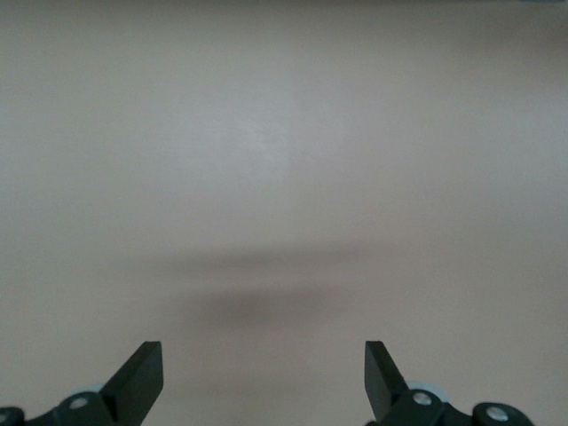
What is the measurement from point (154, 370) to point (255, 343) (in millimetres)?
416

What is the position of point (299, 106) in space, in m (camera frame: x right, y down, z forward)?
(0.018, -0.158, 0.493)

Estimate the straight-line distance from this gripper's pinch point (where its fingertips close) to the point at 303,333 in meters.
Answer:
0.396

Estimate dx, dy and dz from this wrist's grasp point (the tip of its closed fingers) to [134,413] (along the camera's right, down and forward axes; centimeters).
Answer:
(-4.4, 0.8, -4.3)

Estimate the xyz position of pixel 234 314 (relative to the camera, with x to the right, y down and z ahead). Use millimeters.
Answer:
(-80, 150, 528)

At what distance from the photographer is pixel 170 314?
522mm

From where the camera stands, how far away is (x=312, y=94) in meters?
0.489

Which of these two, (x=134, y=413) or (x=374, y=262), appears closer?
(x=134, y=413)

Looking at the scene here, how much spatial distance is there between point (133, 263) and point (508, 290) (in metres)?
0.587

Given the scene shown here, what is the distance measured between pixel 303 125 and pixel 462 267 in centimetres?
33.0

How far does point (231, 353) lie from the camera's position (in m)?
0.537

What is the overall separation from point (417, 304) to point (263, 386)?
0.278 metres

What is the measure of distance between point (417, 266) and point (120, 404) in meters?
0.490

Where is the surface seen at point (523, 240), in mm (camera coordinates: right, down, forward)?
(372, 37, 537)

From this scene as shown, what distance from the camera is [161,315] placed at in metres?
0.521

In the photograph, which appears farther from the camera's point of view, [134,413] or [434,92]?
[434,92]

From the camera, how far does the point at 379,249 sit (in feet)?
1.715

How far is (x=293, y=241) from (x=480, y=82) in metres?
0.363

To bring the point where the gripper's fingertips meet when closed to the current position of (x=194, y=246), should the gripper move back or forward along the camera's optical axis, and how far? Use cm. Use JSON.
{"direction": "forward", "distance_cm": 34.4}

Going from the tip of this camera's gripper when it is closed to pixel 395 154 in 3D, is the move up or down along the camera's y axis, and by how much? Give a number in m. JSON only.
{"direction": "up", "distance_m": 0.153}

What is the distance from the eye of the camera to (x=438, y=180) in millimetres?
513

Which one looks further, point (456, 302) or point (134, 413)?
point (456, 302)

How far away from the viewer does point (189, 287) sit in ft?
1.697

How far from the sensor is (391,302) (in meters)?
0.535

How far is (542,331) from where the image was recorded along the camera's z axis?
560 mm
